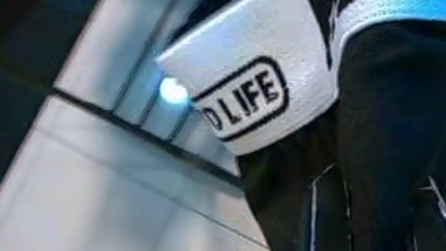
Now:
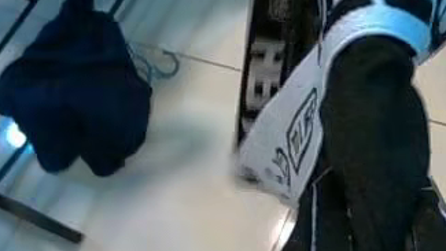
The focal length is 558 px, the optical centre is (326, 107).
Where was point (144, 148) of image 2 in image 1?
hidden
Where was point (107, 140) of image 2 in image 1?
hidden
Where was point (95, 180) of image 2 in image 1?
hidden
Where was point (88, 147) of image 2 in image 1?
hidden
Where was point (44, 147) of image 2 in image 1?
hidden
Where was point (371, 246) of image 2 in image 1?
on the gripper
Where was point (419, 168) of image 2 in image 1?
on the gripper
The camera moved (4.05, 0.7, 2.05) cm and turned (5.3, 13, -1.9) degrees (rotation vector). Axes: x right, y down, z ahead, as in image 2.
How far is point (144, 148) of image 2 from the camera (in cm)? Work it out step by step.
Match in image 1: hidden, so can't triangulate
Depth by eye ~ 110.4 cm
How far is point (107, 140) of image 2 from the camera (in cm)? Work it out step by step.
Match in image 1: hidden, so can't triangulate
Depth by eye ~ 107.8 cm
